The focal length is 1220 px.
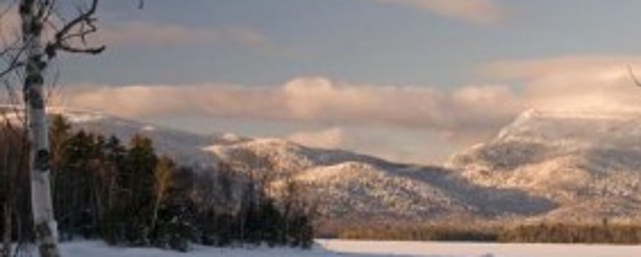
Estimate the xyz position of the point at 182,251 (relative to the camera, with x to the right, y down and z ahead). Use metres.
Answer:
(-4.65, 4.20, 42.81)

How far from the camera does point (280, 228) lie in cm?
5338

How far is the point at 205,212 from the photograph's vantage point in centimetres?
5131

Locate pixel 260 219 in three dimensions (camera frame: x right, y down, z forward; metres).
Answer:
(-2.54, 3.89, 53.19)

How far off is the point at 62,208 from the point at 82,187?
213 cm

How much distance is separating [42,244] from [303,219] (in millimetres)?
50087

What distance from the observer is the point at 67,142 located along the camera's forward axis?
4632cm

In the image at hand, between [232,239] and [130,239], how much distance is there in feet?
28.2

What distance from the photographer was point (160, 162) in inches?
1910

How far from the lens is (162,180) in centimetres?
4246

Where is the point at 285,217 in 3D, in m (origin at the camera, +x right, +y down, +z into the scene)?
(-1.51, 3.89, 54.36)

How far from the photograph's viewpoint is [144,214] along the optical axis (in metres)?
42.5

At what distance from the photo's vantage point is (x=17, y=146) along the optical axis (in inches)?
160

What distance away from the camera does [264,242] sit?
52323mm

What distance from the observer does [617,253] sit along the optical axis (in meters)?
59.2

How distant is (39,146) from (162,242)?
126ft
